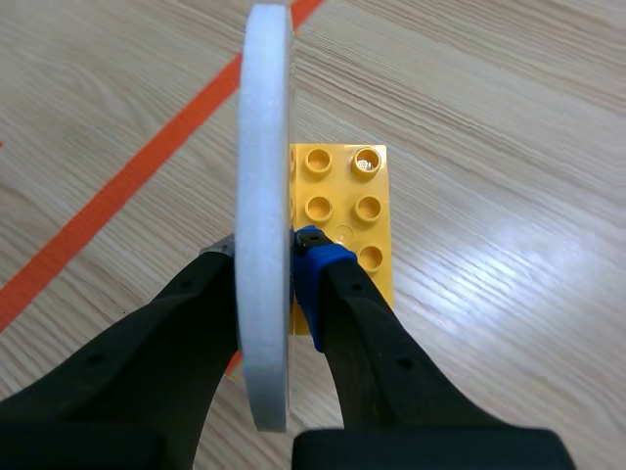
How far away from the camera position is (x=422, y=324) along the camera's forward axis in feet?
0.631

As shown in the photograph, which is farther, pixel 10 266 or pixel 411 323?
pixel 10 266

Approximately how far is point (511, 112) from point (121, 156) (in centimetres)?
24.9

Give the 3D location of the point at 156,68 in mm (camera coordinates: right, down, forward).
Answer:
(-116, -118, 271)

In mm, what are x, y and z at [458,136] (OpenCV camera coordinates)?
(86, -59, 234)

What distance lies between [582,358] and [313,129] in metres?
0.191

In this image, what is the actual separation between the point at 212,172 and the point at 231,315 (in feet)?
0.482

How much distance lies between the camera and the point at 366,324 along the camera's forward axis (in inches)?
3.00

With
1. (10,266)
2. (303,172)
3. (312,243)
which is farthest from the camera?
(10,266)

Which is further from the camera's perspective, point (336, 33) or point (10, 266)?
point (336, 33)

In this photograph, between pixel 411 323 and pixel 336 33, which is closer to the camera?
pixel 411 323

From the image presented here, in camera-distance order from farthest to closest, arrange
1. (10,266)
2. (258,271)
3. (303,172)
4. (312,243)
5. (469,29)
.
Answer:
(469,29) > (10,266) > (303,172) > (312,243) > (258,271)

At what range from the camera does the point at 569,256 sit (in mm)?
201

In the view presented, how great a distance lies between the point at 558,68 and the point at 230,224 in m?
0.237

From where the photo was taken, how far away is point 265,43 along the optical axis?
0.240 ft

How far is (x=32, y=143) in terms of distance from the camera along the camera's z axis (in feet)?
0.821

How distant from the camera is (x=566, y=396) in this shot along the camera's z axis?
17.6 centimetres

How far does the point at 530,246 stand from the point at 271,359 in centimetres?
18.2

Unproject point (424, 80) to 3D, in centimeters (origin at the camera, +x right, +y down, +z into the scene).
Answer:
(7.0, -10.1, 25.3)

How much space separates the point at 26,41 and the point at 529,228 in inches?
14.88

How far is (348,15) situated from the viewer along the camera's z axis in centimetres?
28.1

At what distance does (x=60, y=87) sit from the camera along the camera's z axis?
0.269 meters

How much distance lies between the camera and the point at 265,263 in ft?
0.224
